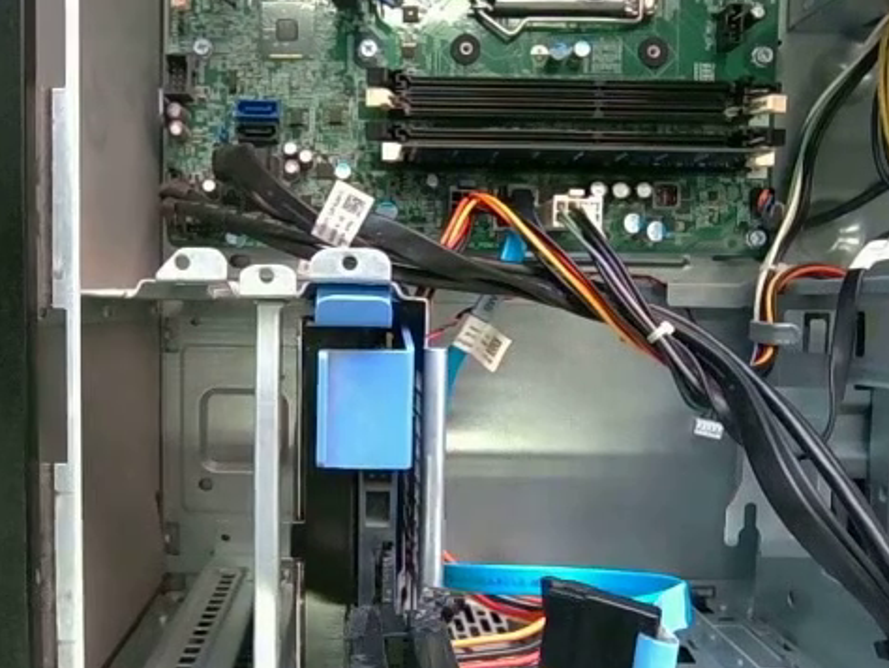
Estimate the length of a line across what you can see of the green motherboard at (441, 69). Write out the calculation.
Real span: about 23.6 cm
Edge pixels: (189, 67), (776, 72)
Apparent span = sqrt((776 - 189)^2 + (72 - 67)^2) = 587 px
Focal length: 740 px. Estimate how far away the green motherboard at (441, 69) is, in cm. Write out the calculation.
Depth = focal length * real span / apparent span = 740 * 23.6 / 587 = 29.8 cm
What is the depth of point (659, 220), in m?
0.299
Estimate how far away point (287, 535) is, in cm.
17.2
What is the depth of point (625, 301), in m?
0.248
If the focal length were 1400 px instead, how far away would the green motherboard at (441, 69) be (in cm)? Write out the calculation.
Depth = focal length * real span / apparent span = 1400 * 23.6 / 587 = 56.3 cm
